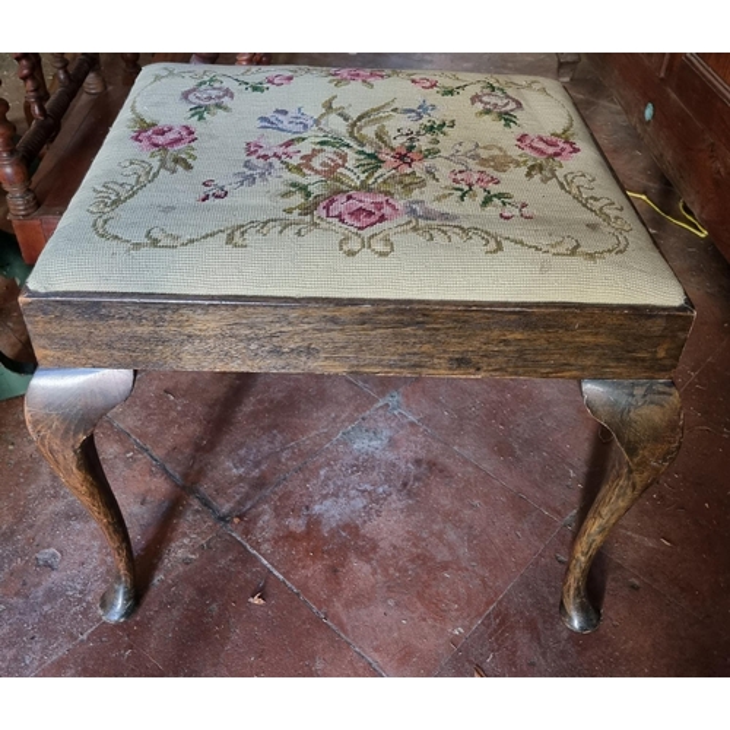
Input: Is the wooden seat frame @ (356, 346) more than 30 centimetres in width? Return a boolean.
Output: True
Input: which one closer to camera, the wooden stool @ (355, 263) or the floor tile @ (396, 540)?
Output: The wooden stool
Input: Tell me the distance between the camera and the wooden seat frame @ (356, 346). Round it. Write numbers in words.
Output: One hundred centimetres
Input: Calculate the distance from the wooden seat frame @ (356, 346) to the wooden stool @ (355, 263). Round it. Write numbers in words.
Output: Seven centimetres
